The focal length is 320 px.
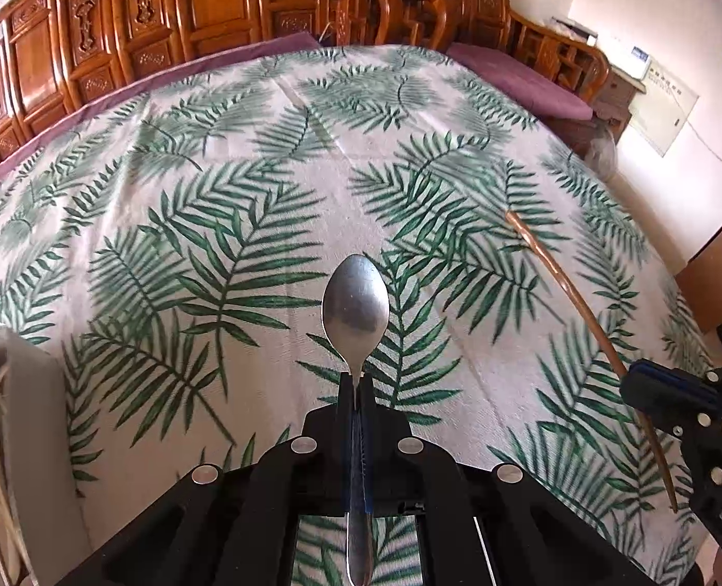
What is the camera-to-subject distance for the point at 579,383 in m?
0.156

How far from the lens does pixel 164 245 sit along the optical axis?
183 millimetres

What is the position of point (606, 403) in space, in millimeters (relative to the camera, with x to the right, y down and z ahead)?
(158, 69, 149)

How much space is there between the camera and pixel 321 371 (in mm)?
152

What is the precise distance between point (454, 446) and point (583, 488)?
0.300ft

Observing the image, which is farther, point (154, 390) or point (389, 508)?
point (154, 390)

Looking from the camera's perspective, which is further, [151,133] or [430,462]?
[151,133]

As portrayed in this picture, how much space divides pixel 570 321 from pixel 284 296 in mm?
183

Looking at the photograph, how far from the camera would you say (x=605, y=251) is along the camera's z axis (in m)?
0.218

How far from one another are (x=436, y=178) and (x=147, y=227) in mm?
224

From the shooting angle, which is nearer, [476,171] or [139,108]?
[476,171]

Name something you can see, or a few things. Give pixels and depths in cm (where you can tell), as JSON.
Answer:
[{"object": "chopstick", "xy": [566, 287]}, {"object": "metal spoon", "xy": [355, 309], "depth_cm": 13.6}, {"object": "leaf-print tablecloth", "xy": [254, 201], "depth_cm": 20.9}, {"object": "white holder", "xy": [6, 418]}]

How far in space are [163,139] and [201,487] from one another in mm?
332

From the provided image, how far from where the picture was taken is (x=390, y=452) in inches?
3.11

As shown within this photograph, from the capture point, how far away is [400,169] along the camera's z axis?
23.8 cm

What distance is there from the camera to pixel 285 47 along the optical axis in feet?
2.325

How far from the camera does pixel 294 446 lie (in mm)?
76

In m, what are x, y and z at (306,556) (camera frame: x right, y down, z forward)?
(-0.024, 0.118, 0.104)
